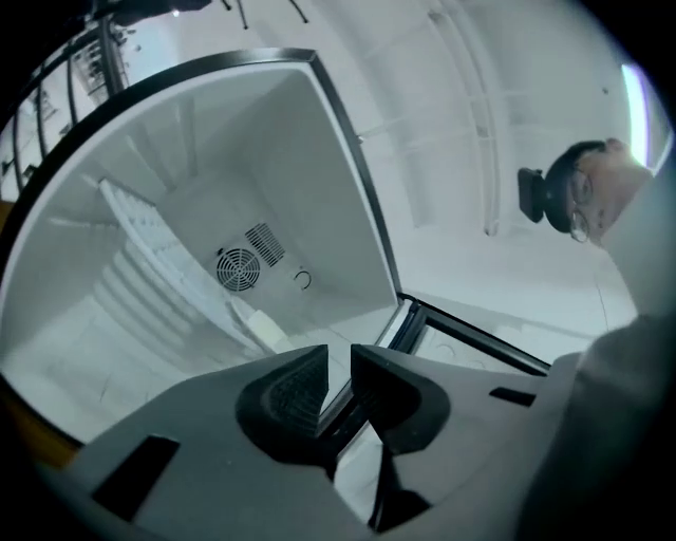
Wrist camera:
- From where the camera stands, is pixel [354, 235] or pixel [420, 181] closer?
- pixel [354, 235]
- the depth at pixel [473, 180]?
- 2.00m
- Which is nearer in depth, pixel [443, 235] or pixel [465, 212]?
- pixel [465, 212]
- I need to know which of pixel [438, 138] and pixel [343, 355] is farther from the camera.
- pixel [438, 138]
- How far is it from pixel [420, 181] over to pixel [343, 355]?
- 3.44m
